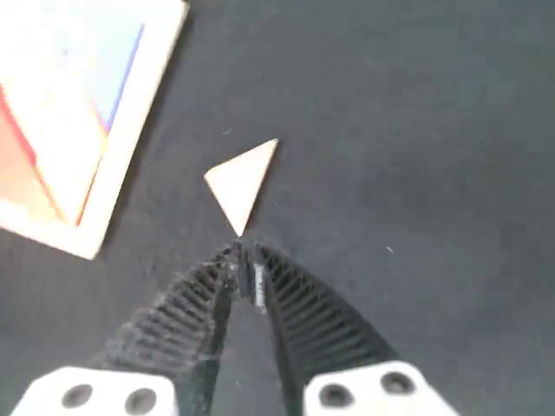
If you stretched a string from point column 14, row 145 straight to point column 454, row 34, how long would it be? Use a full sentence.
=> Taking depth into account, point column 14, row 145 and point column 454, row 34 are 203 mm apart.
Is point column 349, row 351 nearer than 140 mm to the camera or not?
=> yes
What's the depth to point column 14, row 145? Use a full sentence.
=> In this image, the depth of point column 14, row 145 is roughly 180 mm.
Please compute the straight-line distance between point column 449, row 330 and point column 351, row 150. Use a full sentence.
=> The Euclidean distance from point column 449, row 330 to point column 351, row 150 measures 127 mm.
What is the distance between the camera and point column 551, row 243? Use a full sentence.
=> Looking through the camera, point column 551, row 243 is about 213 mm away.
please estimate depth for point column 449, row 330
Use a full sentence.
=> In camera coordinates, point column 449, row 330 has a depth of 231 mm.
